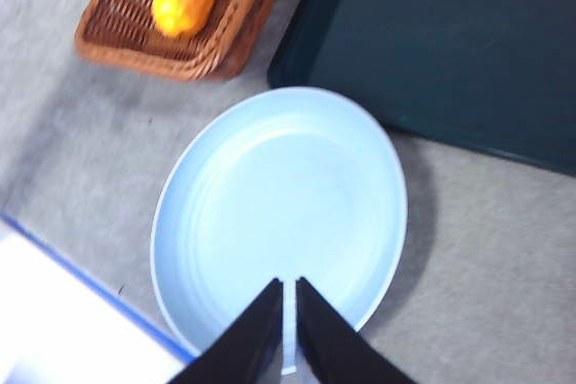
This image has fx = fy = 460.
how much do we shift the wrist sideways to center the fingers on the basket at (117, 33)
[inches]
left 6.6
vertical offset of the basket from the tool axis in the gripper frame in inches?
up 1.5
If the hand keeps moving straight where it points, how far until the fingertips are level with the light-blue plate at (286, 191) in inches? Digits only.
8.4
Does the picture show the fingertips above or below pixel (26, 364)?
above
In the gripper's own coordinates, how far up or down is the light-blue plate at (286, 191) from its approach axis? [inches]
down 2.4
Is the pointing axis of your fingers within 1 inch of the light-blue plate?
no
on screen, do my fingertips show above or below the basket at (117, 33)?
below
